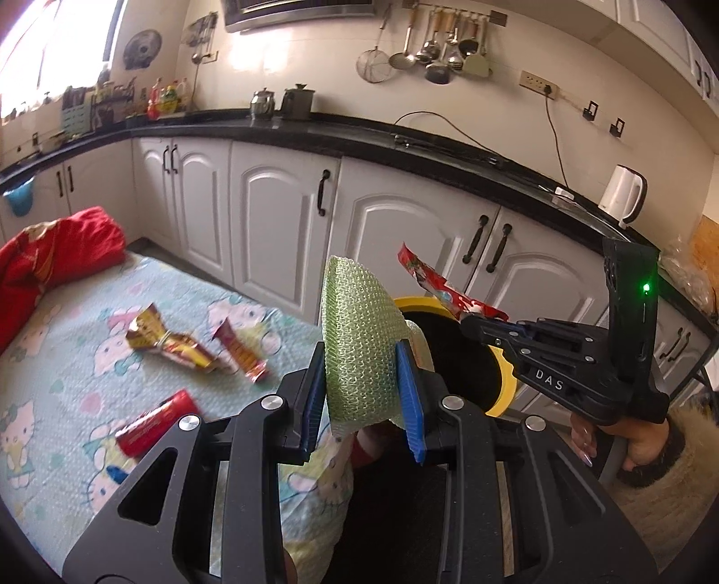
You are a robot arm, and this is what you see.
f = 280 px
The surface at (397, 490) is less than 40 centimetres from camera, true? Yes
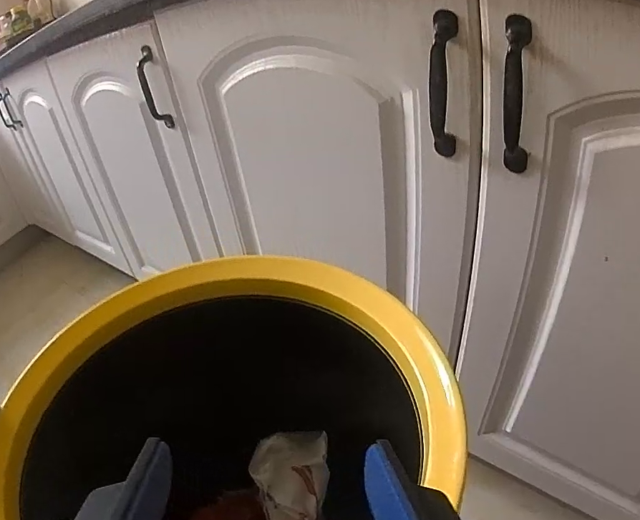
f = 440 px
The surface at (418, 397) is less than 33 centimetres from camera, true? Yes
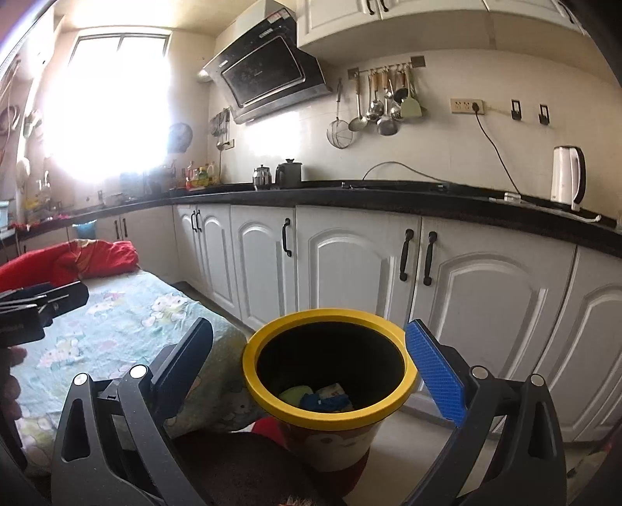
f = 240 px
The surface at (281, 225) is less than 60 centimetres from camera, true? No
